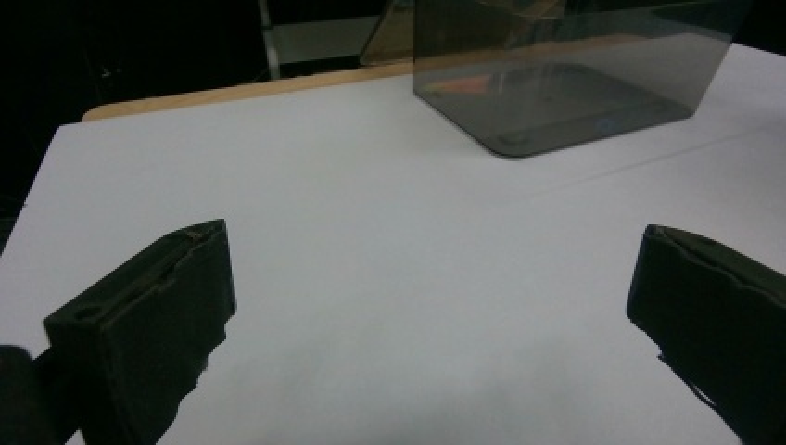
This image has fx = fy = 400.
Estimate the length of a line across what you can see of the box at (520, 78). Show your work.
Physical size ≈ 25.3 cm
Edges: (416, 78), (710, 78)
Size in pixels = 710 - 416 = 294 px
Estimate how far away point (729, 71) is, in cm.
46.4
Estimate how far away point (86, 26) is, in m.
1.273
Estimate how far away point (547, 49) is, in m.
0.255
